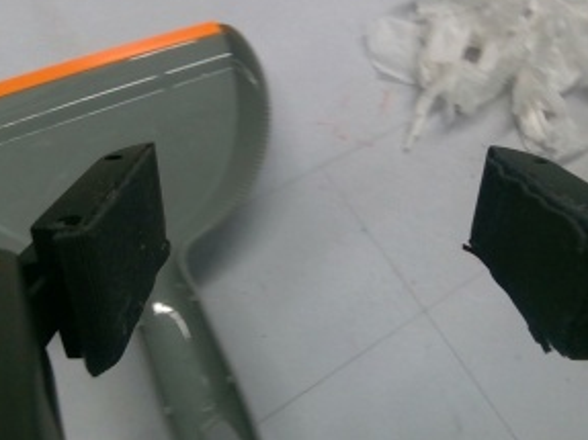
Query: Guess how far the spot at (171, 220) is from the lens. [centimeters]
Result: Around 21.5cm.
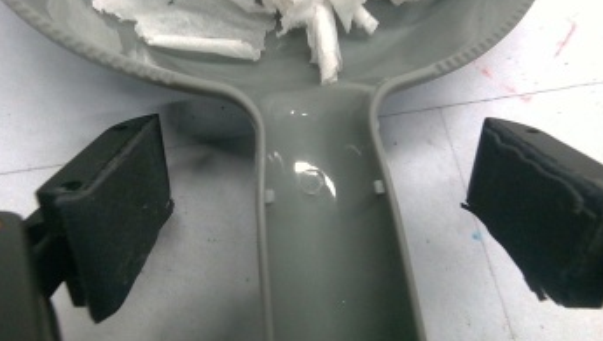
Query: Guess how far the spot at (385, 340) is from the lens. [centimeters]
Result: Around 7.5cm.
